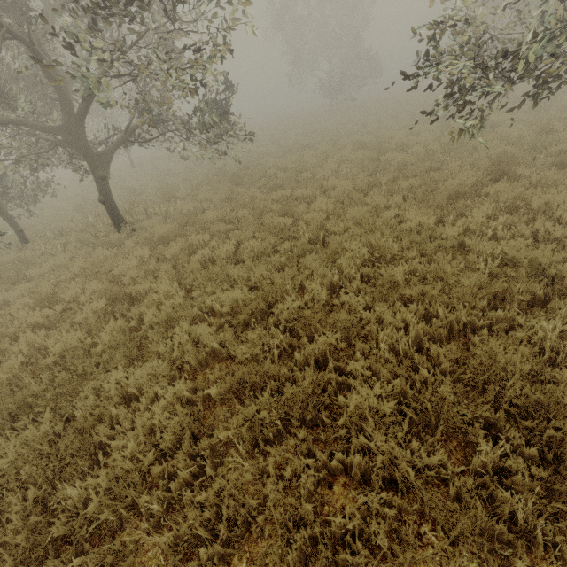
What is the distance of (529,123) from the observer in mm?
10125

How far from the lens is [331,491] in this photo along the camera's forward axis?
2.76 meters

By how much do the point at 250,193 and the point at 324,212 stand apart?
11.8ft

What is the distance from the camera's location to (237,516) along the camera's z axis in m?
2.59

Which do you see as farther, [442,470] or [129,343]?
[129,343]

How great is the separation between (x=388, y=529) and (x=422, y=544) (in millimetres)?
354

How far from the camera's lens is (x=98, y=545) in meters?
2.78

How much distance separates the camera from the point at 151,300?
5539 mm

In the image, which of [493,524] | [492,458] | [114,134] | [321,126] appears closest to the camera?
[493,524]

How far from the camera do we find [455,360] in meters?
3.60

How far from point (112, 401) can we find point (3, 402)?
2.02 m

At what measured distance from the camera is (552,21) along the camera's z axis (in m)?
6.35

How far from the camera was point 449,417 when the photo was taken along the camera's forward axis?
9.27 ft

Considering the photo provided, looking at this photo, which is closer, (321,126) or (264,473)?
(264,473)

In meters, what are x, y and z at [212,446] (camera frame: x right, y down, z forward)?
(-0.80, 1.83, 3.19)

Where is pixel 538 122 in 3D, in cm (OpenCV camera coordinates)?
(878, -554, 977)

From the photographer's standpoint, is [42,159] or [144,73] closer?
[144,73]

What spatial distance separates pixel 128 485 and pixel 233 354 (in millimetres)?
1810

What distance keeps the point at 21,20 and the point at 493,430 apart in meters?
12.6

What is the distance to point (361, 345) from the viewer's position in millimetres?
3719

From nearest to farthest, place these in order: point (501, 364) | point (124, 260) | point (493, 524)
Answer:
point (493, 524) → point (501, 364) → point (124, 260)

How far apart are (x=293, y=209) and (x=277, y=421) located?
561cm
